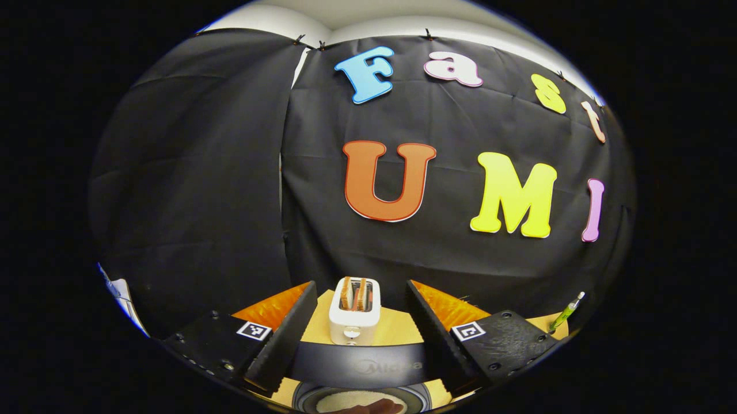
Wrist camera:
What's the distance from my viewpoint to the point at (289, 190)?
Seen from the camera, the point at (289, 190) lies at a depth of 25.5 in.
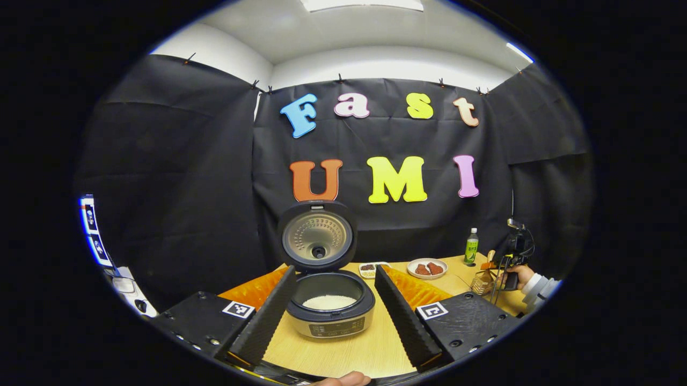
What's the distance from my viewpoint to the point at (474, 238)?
Seen from the camera, the point at (474, 238) lies at a depth of 22.5 in.
